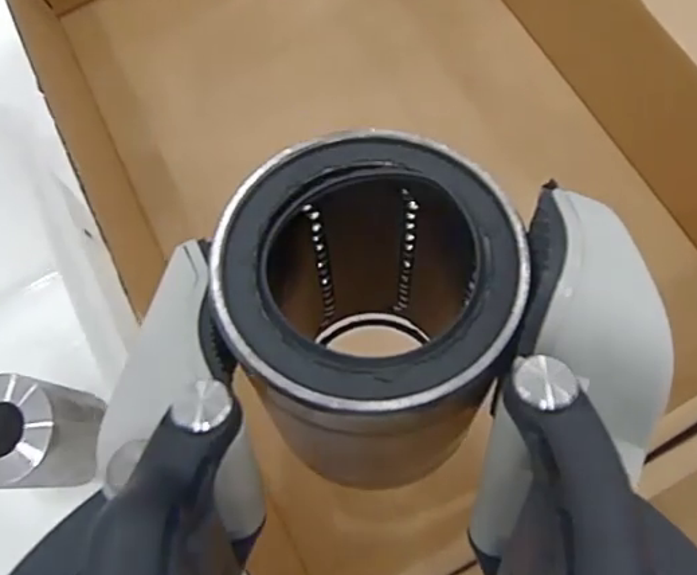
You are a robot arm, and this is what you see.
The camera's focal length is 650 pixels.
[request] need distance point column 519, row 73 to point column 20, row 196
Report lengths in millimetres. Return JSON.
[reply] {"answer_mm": 217}
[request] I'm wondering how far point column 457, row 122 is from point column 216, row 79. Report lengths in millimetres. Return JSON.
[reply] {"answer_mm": 118}
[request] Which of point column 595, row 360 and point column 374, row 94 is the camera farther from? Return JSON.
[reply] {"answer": "point column 374, row 94"}
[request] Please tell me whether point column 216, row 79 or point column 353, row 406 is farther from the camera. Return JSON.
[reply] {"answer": "point column 216, row 79"}
